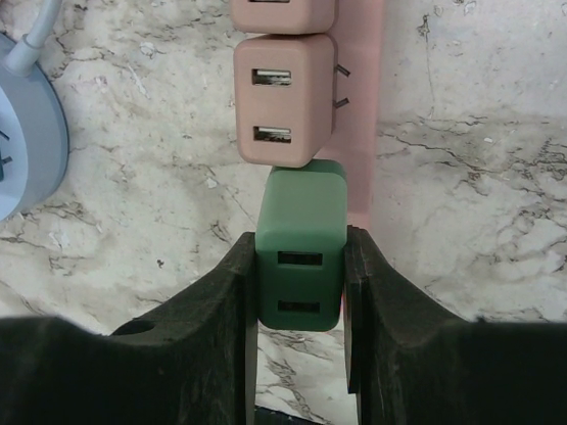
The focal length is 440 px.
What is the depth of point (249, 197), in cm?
23.5
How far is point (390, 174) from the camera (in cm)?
21.6
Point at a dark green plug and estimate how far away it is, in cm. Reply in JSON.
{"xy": [301, 225], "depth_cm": 12.1}
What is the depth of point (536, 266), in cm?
21.8
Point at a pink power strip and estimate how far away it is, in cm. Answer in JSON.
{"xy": [362, 88], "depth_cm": 17.5}
